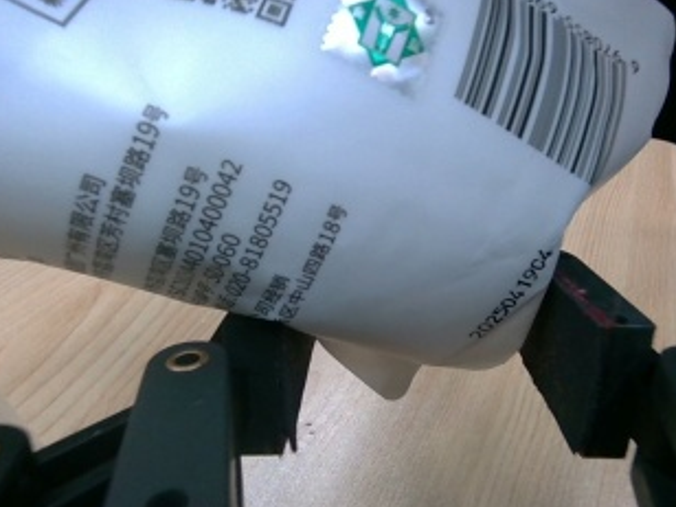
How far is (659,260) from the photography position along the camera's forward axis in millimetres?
221

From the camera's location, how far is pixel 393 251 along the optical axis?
68 millimetres

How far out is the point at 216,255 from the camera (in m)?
0.065

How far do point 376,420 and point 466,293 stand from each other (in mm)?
108

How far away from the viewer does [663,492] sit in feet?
0.214

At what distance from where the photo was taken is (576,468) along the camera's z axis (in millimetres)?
147

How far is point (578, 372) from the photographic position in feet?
0.244

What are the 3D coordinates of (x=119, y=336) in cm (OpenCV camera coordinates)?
(-9.5, 3.6, 21.4)

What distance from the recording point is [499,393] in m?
0.172

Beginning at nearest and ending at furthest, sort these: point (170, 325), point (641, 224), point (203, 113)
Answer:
point (203, 113) < point (170, 325) < point (641, 224)

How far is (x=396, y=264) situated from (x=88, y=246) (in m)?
0.041

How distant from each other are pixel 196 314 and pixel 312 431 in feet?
0.275

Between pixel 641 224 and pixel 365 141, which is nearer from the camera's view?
pixel 365 141

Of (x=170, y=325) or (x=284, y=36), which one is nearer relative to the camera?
(x=284, y=36)

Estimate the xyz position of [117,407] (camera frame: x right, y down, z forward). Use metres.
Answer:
(-0.083, 0.058, 0.184)

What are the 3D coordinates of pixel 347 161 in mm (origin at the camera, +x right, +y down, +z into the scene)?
(1, -12, 63)

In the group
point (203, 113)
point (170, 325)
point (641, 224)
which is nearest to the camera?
point (203, 113)

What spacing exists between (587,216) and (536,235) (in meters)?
0.214

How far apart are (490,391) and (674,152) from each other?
0.247 meters

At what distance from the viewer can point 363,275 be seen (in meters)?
0.070

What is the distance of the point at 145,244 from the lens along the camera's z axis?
0.064 meters

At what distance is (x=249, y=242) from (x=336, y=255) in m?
0.012

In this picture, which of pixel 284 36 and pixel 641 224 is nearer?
pixel 284 36
